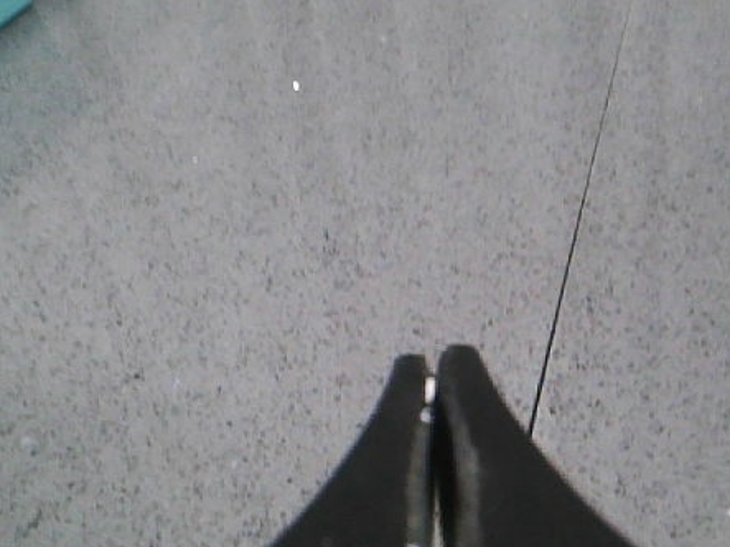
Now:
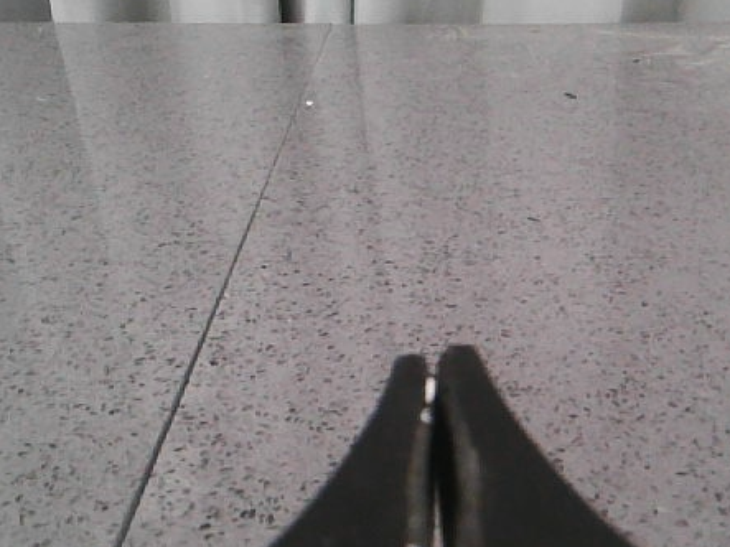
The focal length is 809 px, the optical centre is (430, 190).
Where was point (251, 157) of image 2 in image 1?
[573, 146]
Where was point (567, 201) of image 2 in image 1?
out of view
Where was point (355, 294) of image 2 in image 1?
[674, 354]
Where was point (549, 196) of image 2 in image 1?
out of view
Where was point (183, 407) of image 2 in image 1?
hidden
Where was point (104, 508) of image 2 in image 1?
out of view
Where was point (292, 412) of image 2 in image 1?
[622, 487]
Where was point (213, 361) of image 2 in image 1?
[554, 413]
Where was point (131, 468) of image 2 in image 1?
hidden
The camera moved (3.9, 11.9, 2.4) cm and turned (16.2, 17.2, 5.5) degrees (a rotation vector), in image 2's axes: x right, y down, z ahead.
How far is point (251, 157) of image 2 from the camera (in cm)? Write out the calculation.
In image 1: (573, 146)
Lens distortion: small
Without the rotation = (573, 146) rotated by (-16.2, -17.2, -5.5) degrees = (334, 377)
Shift in y = 377 − 157 = 220 px
Pixels from centre = 377 − 190 = 187 px
Depth = (focal length × move down − pixels from centre × move ahead) ÷ shift = (809 × 11.9 − 187 × 2.4) ÷ 220 = (9627.1 − 448.8) ÷ 220 = 9178.3 ÷ 220 = 41.7 cm
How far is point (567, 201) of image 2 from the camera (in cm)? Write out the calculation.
In image 1: out of view, so can't triangulate
Depth by eye ≈ 37.0 cm
